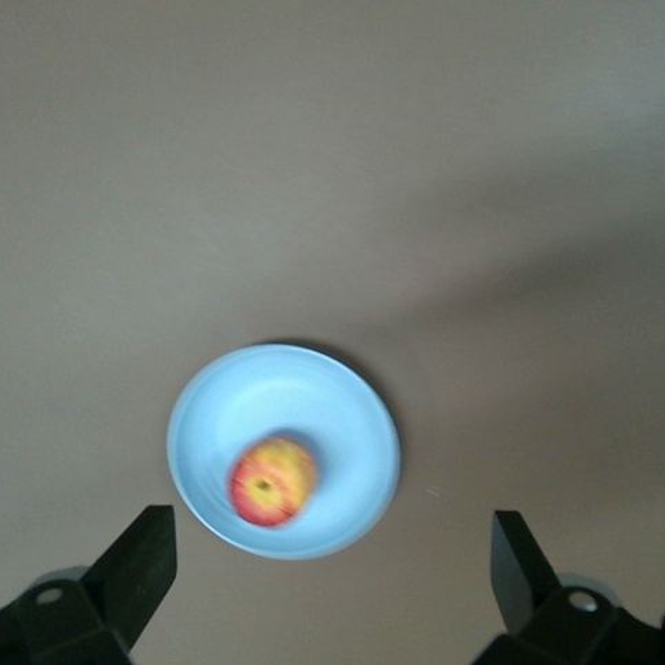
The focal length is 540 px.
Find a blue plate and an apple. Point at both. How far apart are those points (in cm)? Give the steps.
Blue plate: pixel (344, 409), depth ≈ 47.7 cm
Apple: pixel (270, 482), depth ≈ 43.5 cm
Difference in the image plane ≈ 7.9 cm
Depth difference = 47.7 - 43.5 = 4.2 cm
Total distance = √(difference in the image plane² + depth difference²) = √(7.9² + 4.2²) = 8.9 cm
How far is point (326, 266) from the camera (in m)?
0.460
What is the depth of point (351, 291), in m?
0.463
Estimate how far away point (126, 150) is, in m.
0.445
